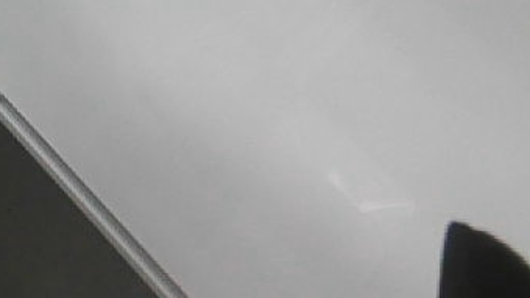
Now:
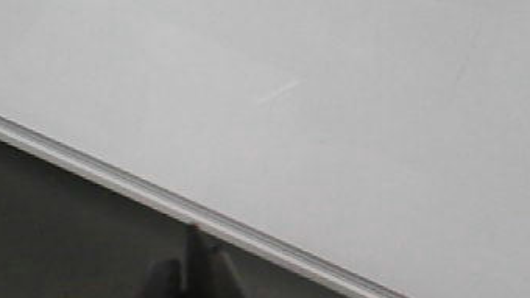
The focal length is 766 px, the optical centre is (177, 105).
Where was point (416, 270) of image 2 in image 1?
out of view
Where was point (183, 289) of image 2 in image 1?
on the gripper
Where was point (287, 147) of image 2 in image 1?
out of view
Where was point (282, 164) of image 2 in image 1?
out of view
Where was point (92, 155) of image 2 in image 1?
[185, 291]
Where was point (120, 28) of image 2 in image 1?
[265, 196]
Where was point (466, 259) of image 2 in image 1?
out of view
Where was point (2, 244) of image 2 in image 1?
[65, 238]
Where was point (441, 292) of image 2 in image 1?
out of view
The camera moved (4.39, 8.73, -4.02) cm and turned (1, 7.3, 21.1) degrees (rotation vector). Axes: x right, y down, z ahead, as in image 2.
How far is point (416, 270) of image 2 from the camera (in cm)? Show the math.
In image 1: out of view, so can't triangulate
Estimated depth ≈ 44.3 cm
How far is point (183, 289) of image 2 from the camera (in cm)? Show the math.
In image 1: it moves with the camera, so can't triangulate
Estimated depth ≈ 10.1 cm
